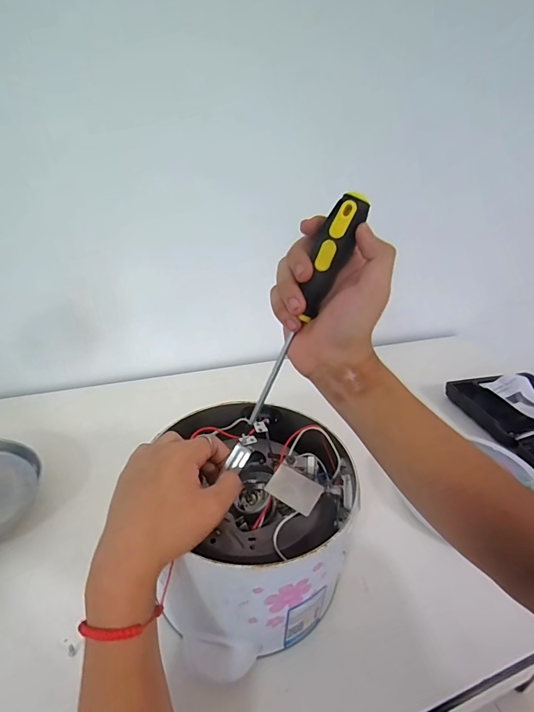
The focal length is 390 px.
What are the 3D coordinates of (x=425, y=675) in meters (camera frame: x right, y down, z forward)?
(0.152, 0.306, 0.372)

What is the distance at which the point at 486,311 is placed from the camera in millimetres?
1471

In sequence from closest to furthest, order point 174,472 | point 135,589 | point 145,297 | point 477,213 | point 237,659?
point 135,589
point 174,472
point 237,659
point 145,297
point 477,213

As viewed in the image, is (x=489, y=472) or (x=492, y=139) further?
(x=492, y=139)

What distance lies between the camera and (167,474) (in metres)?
0.308

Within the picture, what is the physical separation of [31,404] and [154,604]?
0.501 meters

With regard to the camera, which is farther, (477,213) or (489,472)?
(477,213)

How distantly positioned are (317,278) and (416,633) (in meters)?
0.373

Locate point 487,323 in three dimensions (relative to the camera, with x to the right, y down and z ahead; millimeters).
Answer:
(850, -125, 1495)

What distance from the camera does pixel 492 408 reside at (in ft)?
2.429

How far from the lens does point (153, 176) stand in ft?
3.338

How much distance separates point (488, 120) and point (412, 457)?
4.591ft

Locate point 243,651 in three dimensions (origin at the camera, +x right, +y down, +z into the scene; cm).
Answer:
(-2.1, 26.4, 34.6)

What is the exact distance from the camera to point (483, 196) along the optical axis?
4.524 ft

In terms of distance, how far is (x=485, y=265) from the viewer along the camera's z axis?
143.3 cm

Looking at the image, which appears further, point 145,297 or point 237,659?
point 145,297

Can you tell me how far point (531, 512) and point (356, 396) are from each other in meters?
0.178

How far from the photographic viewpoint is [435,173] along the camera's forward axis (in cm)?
143.3

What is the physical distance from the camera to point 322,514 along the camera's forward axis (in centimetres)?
38.1

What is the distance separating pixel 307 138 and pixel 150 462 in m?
1.019

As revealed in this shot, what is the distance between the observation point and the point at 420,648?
0.389m

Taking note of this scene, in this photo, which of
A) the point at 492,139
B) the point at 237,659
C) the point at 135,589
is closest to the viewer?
the point at 135,589

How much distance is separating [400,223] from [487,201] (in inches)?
13.40
